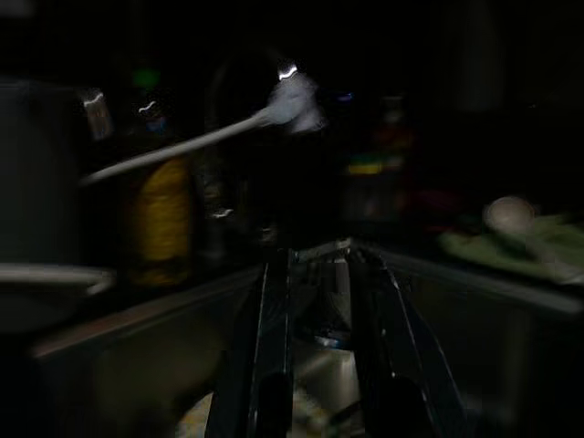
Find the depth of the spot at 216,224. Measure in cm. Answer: Maybe 54 centimetres.
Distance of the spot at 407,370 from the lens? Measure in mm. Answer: The depth is 67 millimetres.
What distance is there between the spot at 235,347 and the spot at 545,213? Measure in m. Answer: It comes to 0.80 metres.
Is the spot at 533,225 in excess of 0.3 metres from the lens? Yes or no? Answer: yes
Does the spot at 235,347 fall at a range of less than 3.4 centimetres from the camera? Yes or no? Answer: no
